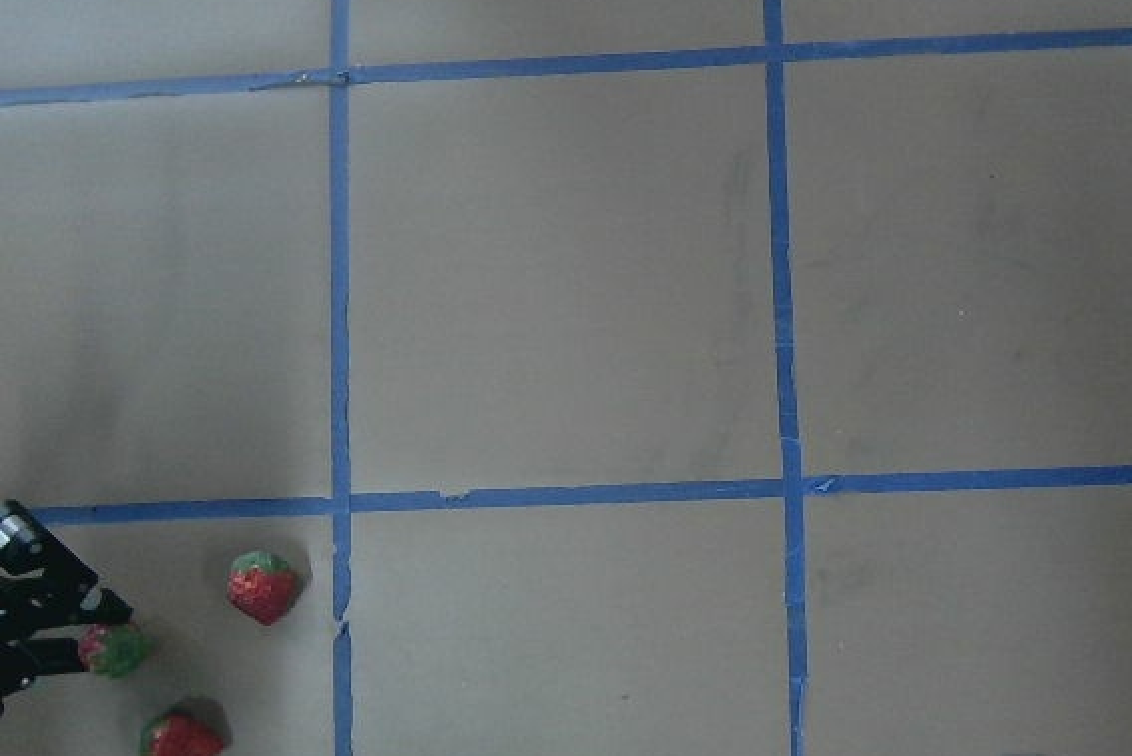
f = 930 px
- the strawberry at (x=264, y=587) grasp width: 3.5 centimeters
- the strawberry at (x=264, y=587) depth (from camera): 47.1 centimeters
